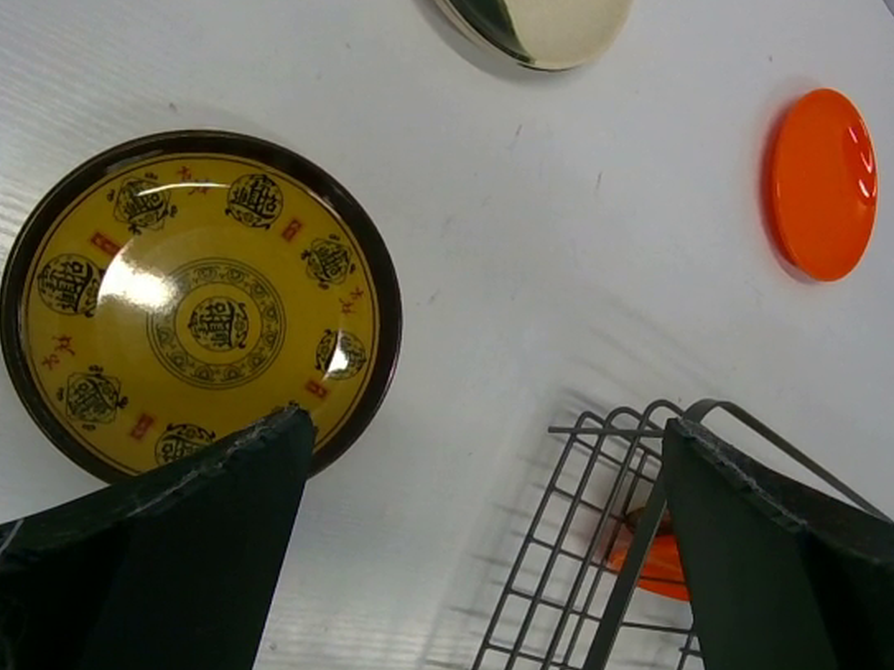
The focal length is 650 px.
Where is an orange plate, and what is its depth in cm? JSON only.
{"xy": [822, 173], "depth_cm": 52.2}
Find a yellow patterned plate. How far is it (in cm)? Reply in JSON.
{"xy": [200, 283], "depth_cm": 26.5}
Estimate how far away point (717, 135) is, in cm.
45.2
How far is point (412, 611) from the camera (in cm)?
34.1
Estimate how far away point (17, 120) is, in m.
0.230
